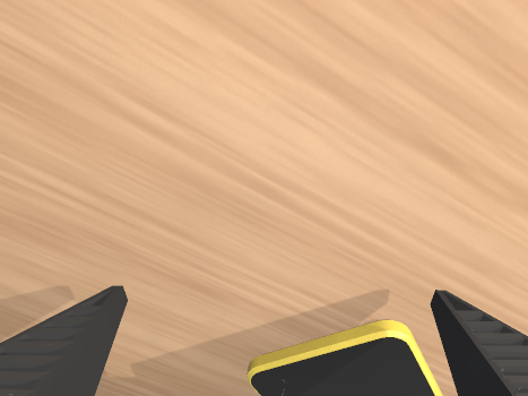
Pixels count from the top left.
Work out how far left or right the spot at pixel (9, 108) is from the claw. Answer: Left: 7.8 centimetres.
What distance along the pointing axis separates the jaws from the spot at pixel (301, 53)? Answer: Roughly 1.5 centimetres.
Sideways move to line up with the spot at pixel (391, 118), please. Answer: Right: 3.1 centimetres.
